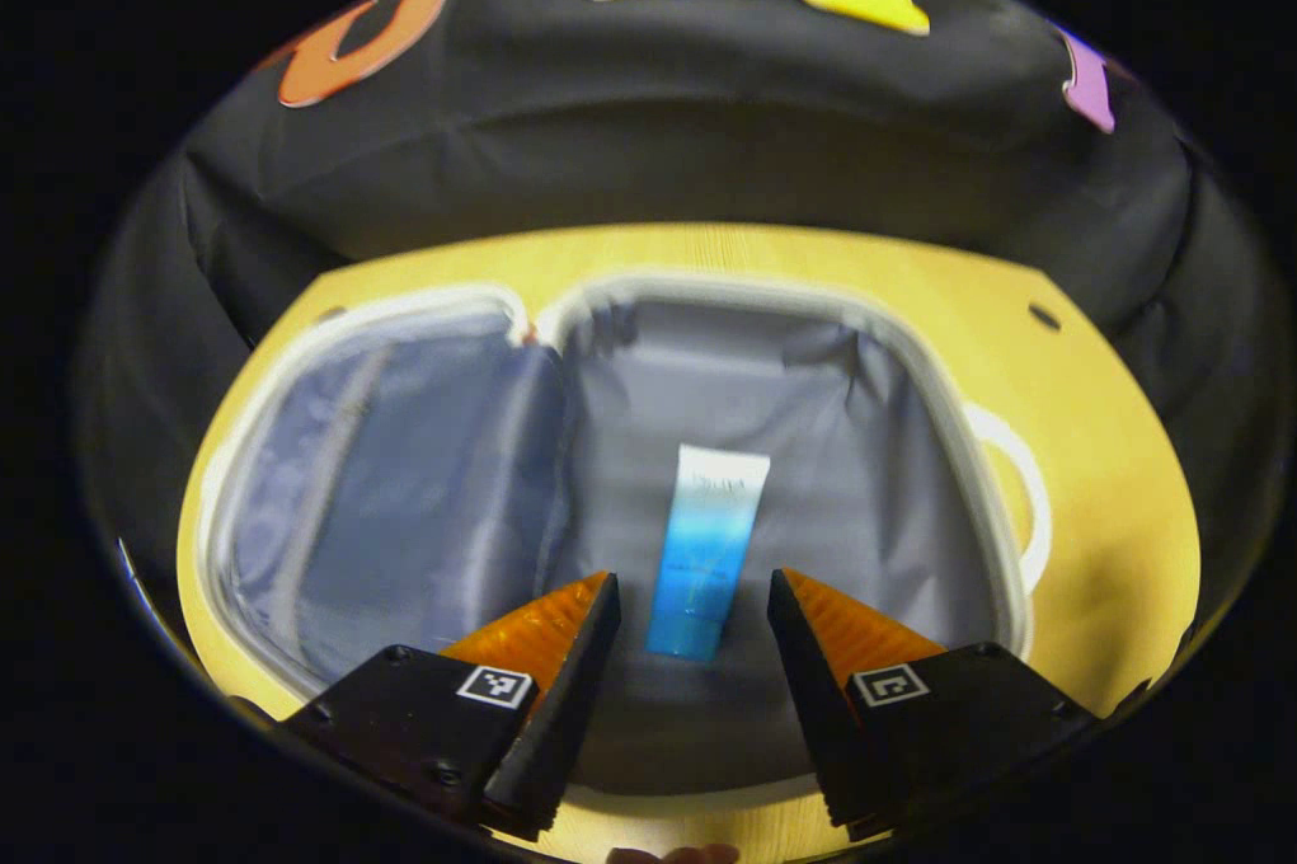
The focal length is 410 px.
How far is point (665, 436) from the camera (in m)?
0.229
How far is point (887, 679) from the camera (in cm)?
6.3
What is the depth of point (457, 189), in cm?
32.5
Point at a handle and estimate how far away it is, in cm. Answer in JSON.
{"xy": [990, 427], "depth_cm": 26.7}
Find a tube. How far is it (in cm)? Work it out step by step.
Position in the image: (713, 499)
Opposite edges: (663, 546), (742, 560)
Apparent size = √((742 - 663)² + (560 - 546)²) = 80 px
Real size ≈ 3.7 cm
Distance = focal length × real size / apparent size = 410 × 3.7 / 80 = 19.0 cm
